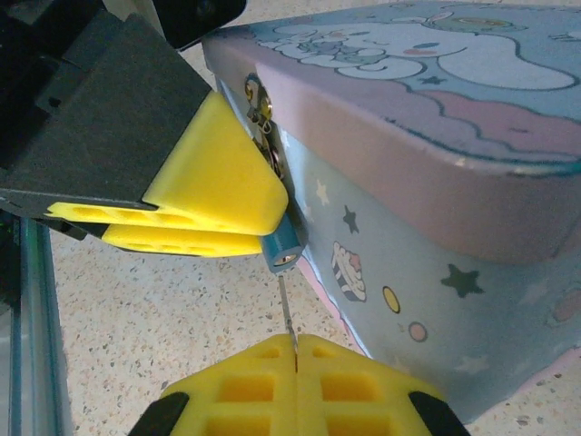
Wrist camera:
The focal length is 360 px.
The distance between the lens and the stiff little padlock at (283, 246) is 0.11 meters.
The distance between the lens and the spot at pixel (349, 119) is 0.07 meters.
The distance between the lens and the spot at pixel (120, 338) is 0.24 meters.
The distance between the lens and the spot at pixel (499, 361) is 0.07 meters.
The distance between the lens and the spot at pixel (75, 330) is 0.26 meters.
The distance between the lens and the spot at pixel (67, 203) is 0.09 meters.
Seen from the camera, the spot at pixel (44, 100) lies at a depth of 0.09 meters.
